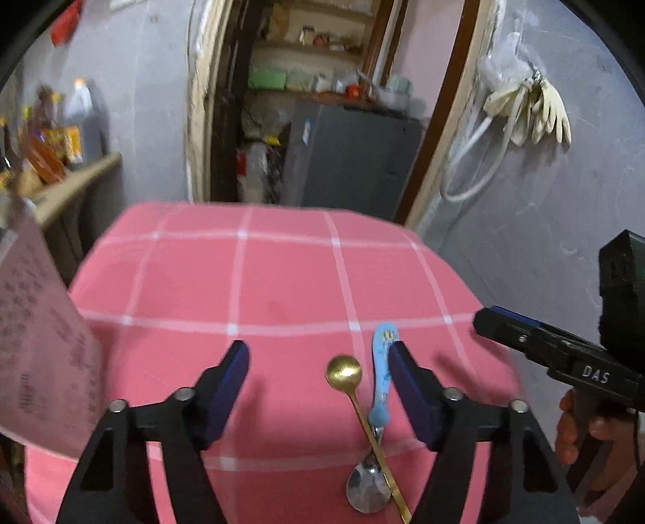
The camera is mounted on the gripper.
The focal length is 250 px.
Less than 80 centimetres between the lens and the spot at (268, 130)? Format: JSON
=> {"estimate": false}
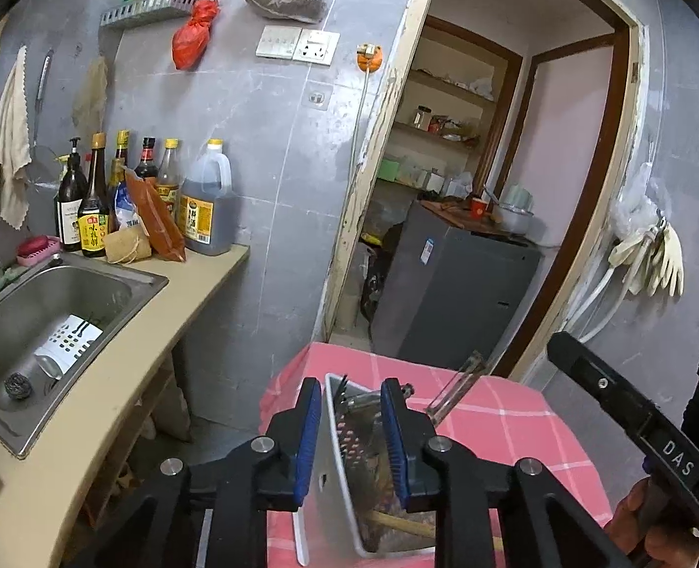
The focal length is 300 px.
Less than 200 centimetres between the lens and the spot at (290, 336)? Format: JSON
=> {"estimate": true}
